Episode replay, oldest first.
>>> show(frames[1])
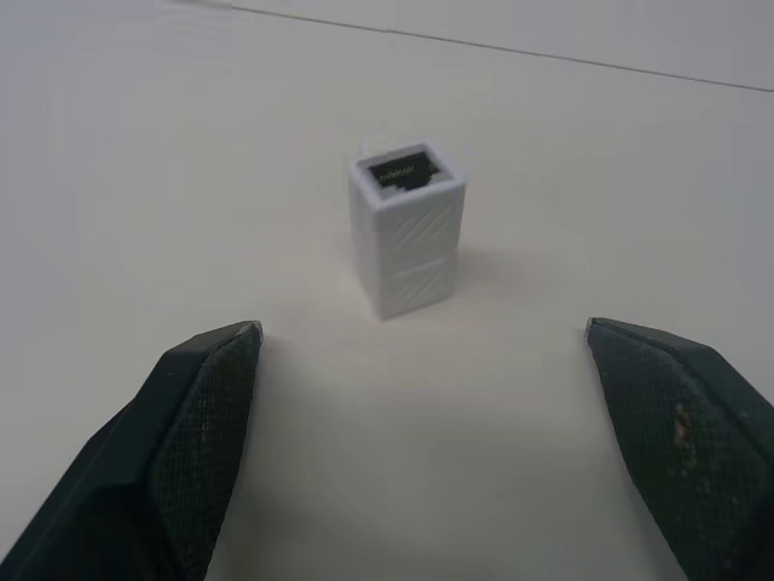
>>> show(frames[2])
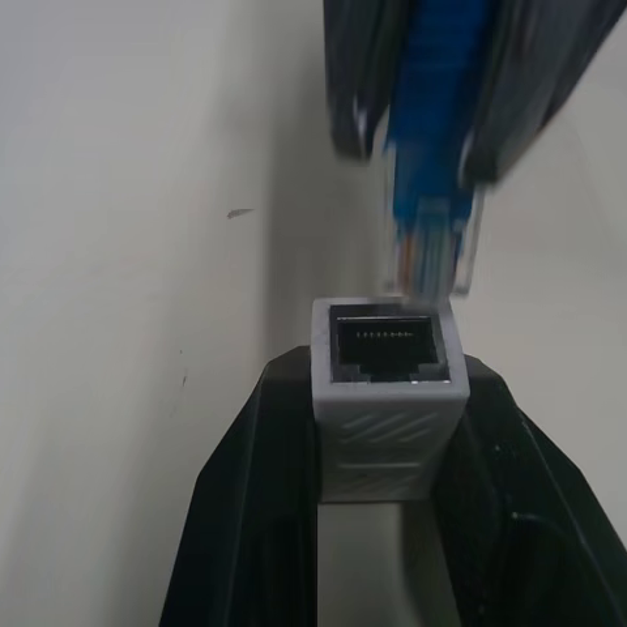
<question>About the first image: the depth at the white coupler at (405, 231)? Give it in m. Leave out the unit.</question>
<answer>0.096</answer>
